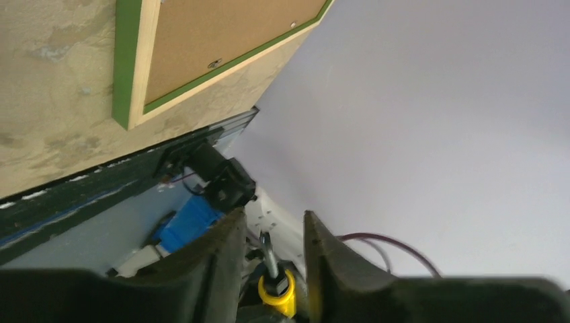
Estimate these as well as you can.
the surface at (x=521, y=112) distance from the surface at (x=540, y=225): 299 millimetres
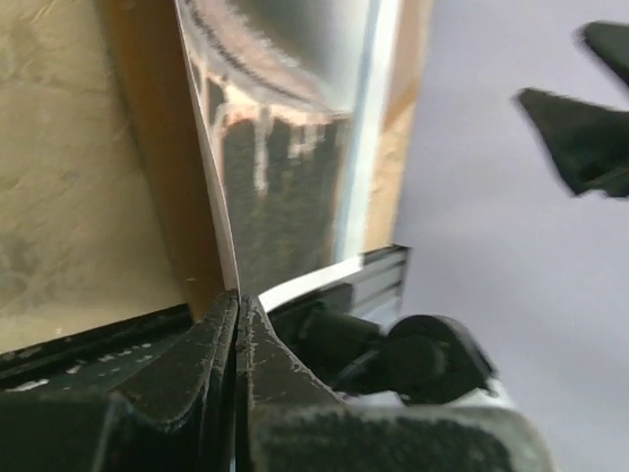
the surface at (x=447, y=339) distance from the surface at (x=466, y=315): 321 millimetres
